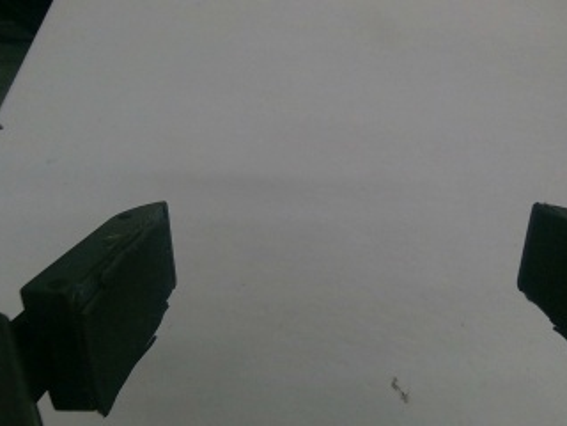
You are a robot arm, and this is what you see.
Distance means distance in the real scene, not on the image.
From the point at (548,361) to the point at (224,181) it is 15cm.
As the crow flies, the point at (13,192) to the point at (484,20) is 35cm.
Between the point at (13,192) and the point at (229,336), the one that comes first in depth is the point at (229,336).
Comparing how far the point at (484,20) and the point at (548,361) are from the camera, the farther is the point at (484,20).
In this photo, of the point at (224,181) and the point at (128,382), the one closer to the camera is the point at (128,382).
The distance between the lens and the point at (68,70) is 21cm.
